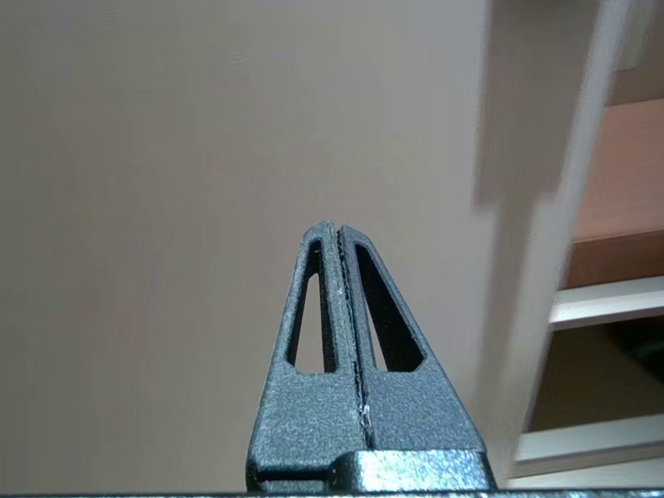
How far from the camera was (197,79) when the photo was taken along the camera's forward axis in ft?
1.03

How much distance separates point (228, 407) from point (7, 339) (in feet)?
0.79

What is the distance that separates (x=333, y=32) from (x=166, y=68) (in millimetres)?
119

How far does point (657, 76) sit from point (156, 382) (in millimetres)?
1132

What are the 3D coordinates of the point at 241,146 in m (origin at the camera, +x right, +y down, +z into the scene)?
(-0.072, -0.080, 0.348)

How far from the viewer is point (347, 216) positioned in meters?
0.40

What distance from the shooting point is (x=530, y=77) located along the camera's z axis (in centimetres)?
35.1

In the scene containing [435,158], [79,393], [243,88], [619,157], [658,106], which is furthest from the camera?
[658,106]

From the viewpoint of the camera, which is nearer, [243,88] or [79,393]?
[243,88]

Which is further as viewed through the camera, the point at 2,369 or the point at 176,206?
the point at 2,369

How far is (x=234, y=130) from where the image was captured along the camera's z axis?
34.0 cm

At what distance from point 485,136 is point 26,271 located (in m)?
0.41

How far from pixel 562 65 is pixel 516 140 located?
6.1cm

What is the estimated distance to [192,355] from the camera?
462 mm

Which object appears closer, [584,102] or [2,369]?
[584,102]

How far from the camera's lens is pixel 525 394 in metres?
0.57

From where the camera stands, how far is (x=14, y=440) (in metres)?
0.50

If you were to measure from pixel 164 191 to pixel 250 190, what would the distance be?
70 mm

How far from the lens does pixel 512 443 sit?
631 millimetres

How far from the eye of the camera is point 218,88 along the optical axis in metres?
0.32

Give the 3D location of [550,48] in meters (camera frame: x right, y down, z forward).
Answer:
(0.158, -0.146, 0.341)

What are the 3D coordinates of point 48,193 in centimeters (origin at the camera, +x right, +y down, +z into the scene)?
(-22.9, -4.5, 34.5)

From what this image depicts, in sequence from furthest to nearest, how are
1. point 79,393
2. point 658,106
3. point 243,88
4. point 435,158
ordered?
point 658,106 → point 79,393 → point 435,158 → point 243,88
